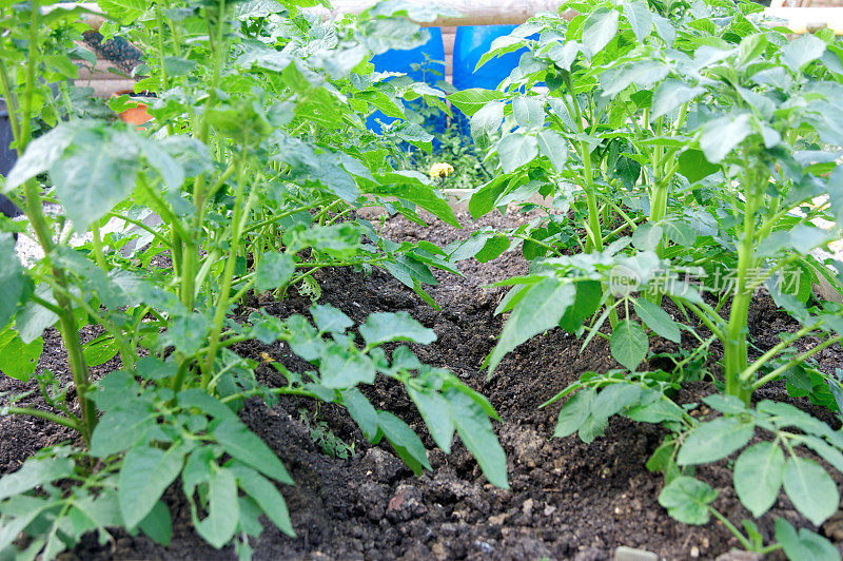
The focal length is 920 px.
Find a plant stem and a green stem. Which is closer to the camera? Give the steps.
Plant stem: at (742, 295), depth ≈ 119.4 cm
Green stem: at (228, 272), depth ≈ 108.2 cm
Comparison: 108.2 < 119.4
Closer: green stem
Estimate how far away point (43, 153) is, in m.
0.901
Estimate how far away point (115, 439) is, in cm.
97.3
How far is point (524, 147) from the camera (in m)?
1.277
